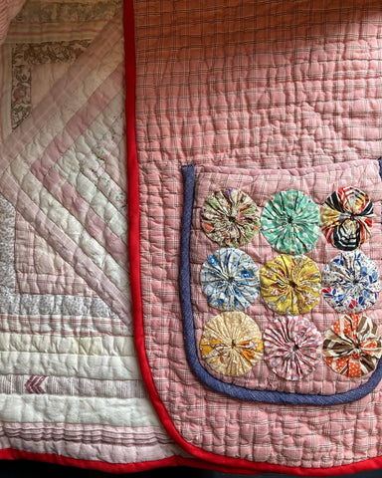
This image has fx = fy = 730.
Would the gathered fabric rosette near <231, 344> make it through a 8 cm-wide passage?
yes
What distance is the gathered fabric rosette near <231, 344> from the camera at? Tell me briefly.
The gathered fabric rosette near <231, 344> sits 51.4 cm from the camera.
How wide is the fabric yoyo near <290, 222>, so I know how far to open the claw? Tell me briefly.
The breadth of the fabric yoyo near <290, 222> is about 4.4 cm.
What distance is the fabric yoyo near <290, 222> from the camera at? Tell me briefly.
The z-distance from the camera to the fabric yoyo near <290, 222> is 50.9 cm.
